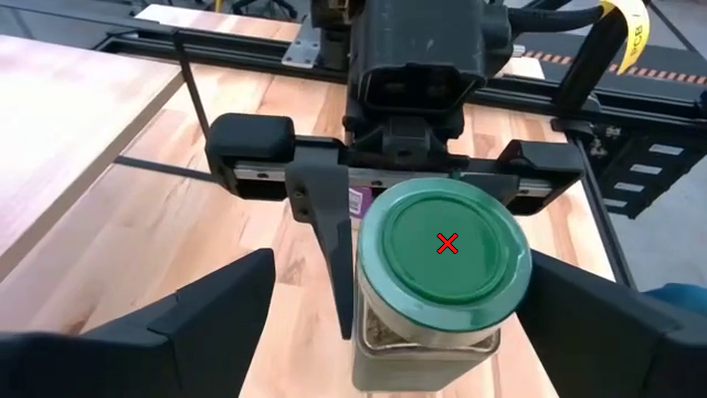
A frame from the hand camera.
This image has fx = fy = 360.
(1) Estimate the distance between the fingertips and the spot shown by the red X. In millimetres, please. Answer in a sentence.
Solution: From the end effector fingertips to the spot shown by the red X it is 24mm.
